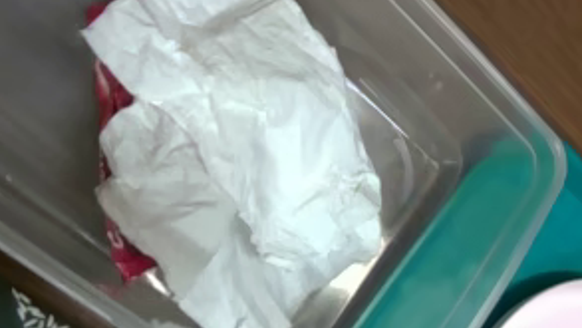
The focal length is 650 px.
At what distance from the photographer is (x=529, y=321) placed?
407 millimetres

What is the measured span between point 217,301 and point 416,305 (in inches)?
4.53

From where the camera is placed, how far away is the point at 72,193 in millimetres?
333

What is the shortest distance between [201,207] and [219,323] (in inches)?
2.72

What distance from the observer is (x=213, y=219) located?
300 mm

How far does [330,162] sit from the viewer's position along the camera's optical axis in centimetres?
33.5

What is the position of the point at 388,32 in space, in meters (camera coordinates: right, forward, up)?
(0.052, 0.346, 0.069)

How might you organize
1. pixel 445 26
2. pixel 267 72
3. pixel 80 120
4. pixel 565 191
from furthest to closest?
pixel 565 191 > pixel 80 120 > pixel 267 72 > pixel 445 26

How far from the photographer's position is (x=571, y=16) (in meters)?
0.434

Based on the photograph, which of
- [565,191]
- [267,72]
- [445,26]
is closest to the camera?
[445,26]

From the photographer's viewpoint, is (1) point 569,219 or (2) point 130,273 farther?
(1) point 569,219

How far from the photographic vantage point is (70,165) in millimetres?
333

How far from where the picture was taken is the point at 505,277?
0.949ft

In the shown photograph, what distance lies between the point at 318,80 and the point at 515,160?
0.115 metres

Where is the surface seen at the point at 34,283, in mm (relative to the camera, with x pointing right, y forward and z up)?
(-128, 328, -60)

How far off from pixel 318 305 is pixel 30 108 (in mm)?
183

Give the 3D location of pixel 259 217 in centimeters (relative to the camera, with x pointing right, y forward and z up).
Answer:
(-1.5, 31.9, -2.7)

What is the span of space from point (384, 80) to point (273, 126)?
9.5cm

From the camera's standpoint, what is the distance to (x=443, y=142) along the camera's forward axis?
39.0cm

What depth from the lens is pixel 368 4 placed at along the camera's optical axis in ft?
1.078

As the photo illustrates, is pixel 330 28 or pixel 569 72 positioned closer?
pixel 330 28

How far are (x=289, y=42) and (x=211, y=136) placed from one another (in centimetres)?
6.2
